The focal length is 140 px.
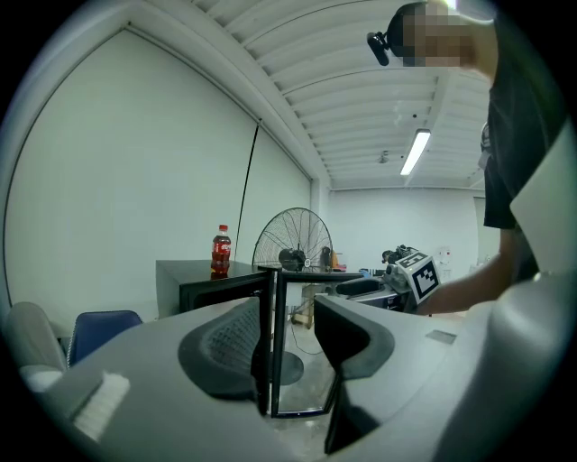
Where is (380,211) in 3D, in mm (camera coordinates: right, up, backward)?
(2190, 462, -2867)

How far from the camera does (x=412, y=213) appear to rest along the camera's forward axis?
99.35 inches

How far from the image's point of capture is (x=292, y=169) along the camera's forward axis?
208.0cm

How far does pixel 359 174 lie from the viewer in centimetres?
284.8

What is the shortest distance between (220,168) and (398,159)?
9.679 feet

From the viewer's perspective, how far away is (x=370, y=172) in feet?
8.825

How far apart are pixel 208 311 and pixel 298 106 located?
2112 millimetres

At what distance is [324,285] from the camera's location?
53.5 centimetres

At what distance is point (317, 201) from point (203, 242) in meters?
2.270

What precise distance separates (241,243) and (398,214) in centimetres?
337.0

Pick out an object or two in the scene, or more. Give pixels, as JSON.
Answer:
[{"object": "open door", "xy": [278, 343]}]

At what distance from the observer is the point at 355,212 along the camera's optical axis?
3130mm

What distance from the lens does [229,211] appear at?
1.121 m

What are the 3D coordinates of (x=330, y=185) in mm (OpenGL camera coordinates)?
(1068, 1173, -3321)

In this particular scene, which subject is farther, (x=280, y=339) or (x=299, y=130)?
(x=299, y=130)

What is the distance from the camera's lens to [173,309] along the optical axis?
270 mm

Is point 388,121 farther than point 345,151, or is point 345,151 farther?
point 345,151

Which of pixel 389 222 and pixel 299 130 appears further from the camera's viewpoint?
pixel 389 222
